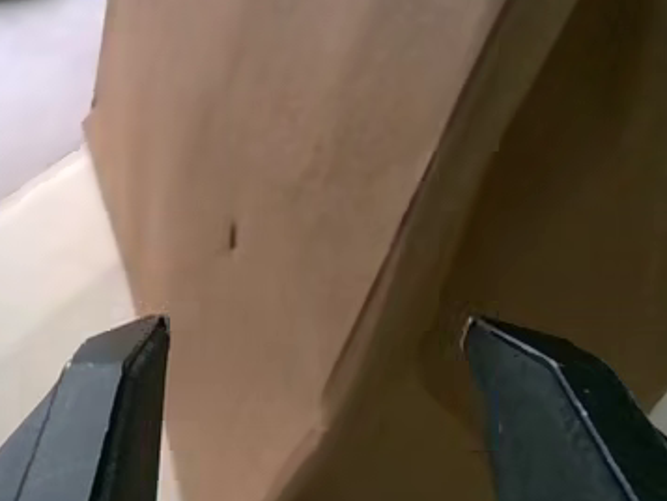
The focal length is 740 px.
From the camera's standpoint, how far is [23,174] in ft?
0.870

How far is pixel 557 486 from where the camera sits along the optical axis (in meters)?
0.075

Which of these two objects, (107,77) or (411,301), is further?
(107,77)

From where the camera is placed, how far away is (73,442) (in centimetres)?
6.6

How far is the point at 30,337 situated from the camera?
212 mm

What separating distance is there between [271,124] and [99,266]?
13.4 centimetres

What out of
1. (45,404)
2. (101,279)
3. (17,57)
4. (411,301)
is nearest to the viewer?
(45,404)

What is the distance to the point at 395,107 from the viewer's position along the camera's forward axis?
0.309ft

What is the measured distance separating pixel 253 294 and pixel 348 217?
0.035 metres

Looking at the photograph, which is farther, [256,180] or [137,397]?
[256,180]

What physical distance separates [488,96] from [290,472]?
6.8cm

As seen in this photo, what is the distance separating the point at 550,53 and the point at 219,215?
3.08 inches

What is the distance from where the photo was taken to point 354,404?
10.9cm

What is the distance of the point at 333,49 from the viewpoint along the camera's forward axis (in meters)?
0.109

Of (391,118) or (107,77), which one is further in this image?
(107,77)

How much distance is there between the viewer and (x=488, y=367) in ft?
0.312

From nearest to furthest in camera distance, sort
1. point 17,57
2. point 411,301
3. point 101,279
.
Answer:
point 411,301 → point 101,279 → point 17,57

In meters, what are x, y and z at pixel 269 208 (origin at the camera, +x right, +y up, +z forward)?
(-0.011, 0.007, 0.126)

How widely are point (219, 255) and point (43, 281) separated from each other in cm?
10.8

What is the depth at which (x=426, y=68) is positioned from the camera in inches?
3.52

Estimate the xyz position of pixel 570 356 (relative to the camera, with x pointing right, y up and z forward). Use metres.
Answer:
(0.026, -0.012, 0.083)

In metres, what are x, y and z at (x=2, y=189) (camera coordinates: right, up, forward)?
(-0.119, 0.022, 0.257)
